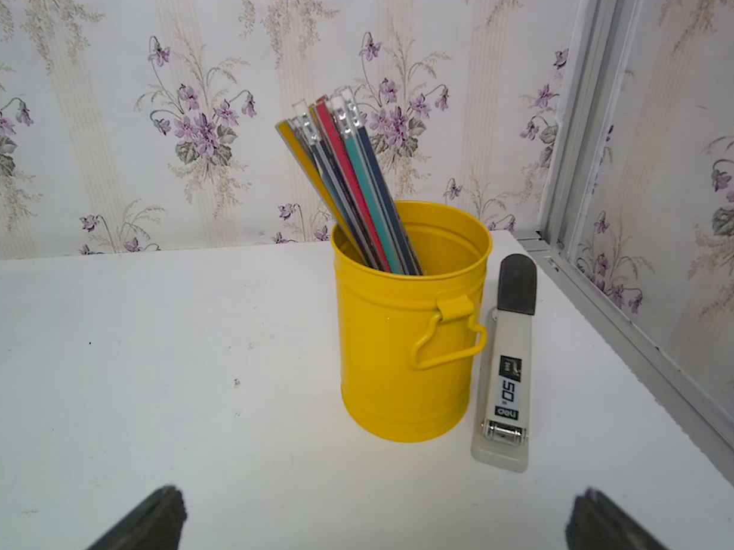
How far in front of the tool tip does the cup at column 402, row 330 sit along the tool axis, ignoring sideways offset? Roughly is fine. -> 12 cm
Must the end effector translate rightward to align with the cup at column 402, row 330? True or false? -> true
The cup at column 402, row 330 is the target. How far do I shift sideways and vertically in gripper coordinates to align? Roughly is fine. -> 2 cm to the right; 3 cm down
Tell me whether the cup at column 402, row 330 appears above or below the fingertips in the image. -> above
